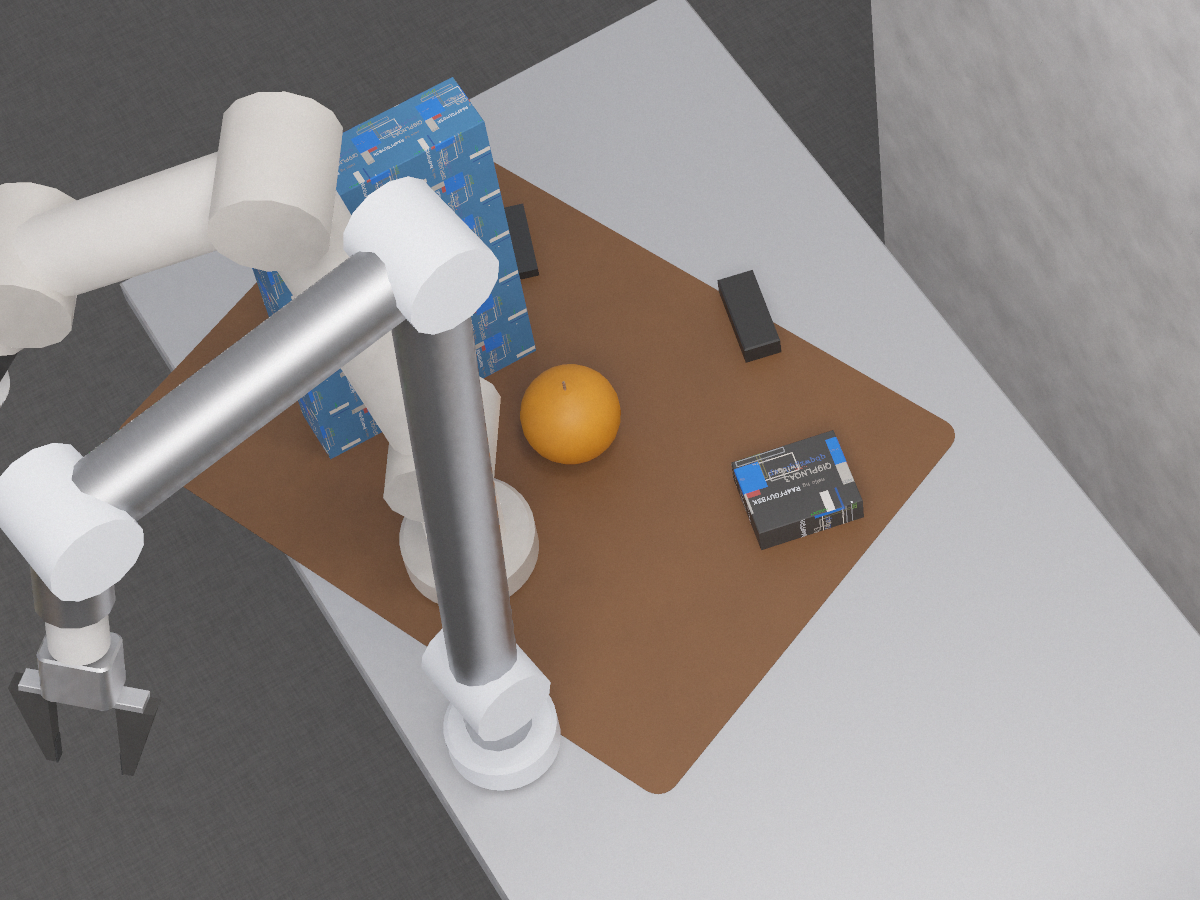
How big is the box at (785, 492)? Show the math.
Actual span ≈ 9.0 cm
Edge pixels: (744, 506), (850, 472)
Apparent span = √((850 - 744)² + (506 - 472)²) = 111 px
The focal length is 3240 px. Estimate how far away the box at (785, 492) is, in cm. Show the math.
Distance from the camera = focal length × actual span / apparent span = 3240 × 9.0 / 111 = 262.7 cm
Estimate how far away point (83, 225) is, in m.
2.31
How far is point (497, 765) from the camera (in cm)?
250.9
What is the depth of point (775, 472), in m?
2.63
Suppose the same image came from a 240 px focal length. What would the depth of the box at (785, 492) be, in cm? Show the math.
Distance from the camera = focal length × actual span / apparent span = 240 × 9.0 / 111 = 19.5 cm
